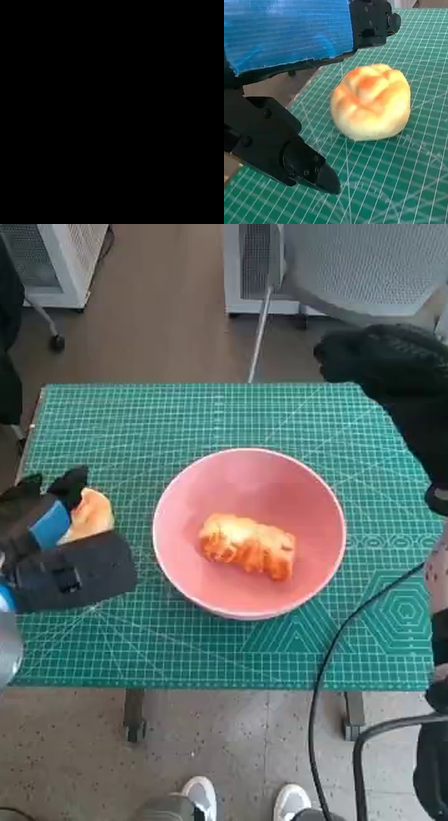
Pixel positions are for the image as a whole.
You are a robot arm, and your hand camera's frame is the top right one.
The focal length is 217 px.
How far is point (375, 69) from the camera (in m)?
0.207
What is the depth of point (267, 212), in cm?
17.5
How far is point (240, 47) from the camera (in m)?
0.055
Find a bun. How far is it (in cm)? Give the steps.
Position in the image: (371, 101)
Edges: (330, 109), (410, 96)
Apparent span = √((410 − 330)² + (109 − 96)²) = 81 px
True span ≈ 7.5 cm
Distance = focal length × true span ÷ apparent span = 217 × 7.5 ÷ 81 = 20.1 cm
